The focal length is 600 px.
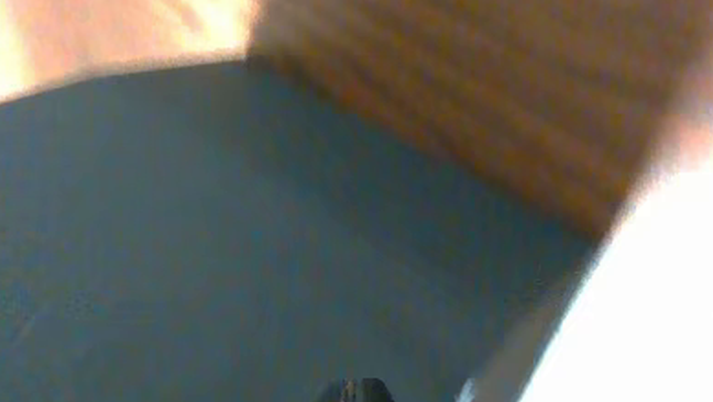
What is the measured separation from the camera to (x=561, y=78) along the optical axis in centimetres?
21.8

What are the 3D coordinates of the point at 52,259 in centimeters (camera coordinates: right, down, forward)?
(-9.3, 1.8, 18.1)

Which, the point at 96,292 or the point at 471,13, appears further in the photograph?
the point at 471,13

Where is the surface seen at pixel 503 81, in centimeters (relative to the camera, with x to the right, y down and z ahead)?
(5.7, -4.6, 23.2)

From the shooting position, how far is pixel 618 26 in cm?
20.1

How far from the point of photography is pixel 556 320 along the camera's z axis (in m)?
0.234

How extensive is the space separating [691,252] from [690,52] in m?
0.068

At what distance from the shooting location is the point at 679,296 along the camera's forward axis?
0.697ft

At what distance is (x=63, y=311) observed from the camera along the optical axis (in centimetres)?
16.6

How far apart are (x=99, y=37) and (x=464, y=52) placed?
274 millimetres

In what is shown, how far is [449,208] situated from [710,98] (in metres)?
0.094

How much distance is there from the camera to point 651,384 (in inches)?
8.96

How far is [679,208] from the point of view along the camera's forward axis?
205 millimetres

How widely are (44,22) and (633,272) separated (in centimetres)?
43.2

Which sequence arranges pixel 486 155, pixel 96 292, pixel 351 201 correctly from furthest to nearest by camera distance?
pixel 486 155 > pixel 351 201 > pixel 96 292

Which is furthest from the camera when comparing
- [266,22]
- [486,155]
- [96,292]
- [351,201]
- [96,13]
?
[96,13]

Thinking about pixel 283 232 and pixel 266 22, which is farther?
pixel 266 22

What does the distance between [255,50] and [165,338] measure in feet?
0.620

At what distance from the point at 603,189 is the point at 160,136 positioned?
0.572ft

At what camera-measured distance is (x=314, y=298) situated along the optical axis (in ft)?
0.590

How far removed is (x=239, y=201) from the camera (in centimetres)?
21.5

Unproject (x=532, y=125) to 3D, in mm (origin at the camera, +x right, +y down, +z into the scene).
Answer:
(68, -29, 230)

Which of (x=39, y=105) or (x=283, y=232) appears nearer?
(x=283, y=232)
